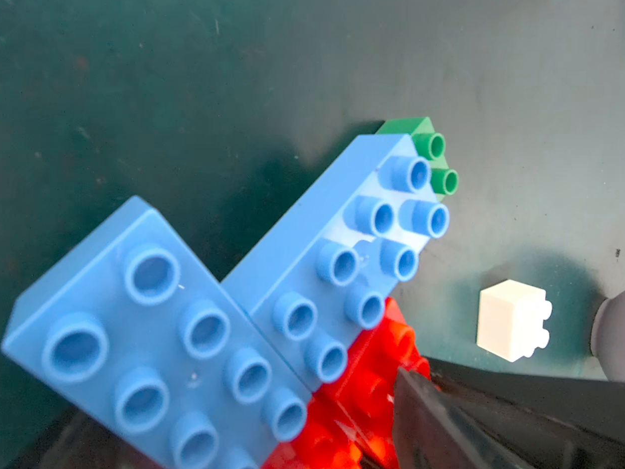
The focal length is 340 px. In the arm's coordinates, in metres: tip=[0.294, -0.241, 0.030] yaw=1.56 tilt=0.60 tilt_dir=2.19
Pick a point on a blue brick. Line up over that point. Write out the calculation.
Blue brick: at (128, 328)
Where the gripper would land: (263, 392)
Offset right in the image ≈ -0.035 m
Offset up in the image ≈ 0.032 m
Image right, in the arm's axes = (cos(yaw), sin(yaw)) = (cos(1.56), sin(1.56)) = (0.011, 1.000)
Image up, in the arm's axes = (-sin(yaw), cos(yaw)) = (-1.000, 0.011)
Move = offset right × image right + offset up × image up = -0.035 × (0.011, 1.000) + 0.032 × (-1.000, 0.011) = (-0.032, -0.035) m
Goal = tip + move = (0.294, -0.241) + (-0.032, -0.035) = (0.262, -0.276) m
Length of the move = √((-0.032)² + (-0.035)²) = 0.047 m
Lined up already (within 0.02 m)? 0.047 ≥ 0.02, so no
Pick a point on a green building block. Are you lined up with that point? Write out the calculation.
Green building block: at (425, 144)
Where the gripper would land: (263, 392)
Offset right in the image ≈ 0.066 m
Offset up in the image ≈ 0.067 m
Image right, in the arm's axes = (cos(yaw), sin(yaw)) = (cos(1.56), sin(1.56)) = (0.011, 1.000)
Image up, in the arm's axes = (-sin(yaw), cos(yaw)) = (-1.000, 0.011)
Move = offset right × image right + offset up × image up = 0.066 × (0.011, 1.000) + 0.067 × (-1.000, 0.011) = (-0.066, 0.067) m
Goal = tip + move = (0.294, -0.241) + (-0.066, 0.067) = (0.228, -0.174) m
Length of the move = √((-0.066)² + 0.067²) = 0.094 m
Lined up (within 0.02 m)? 0.094 ≥ 0.02, so no
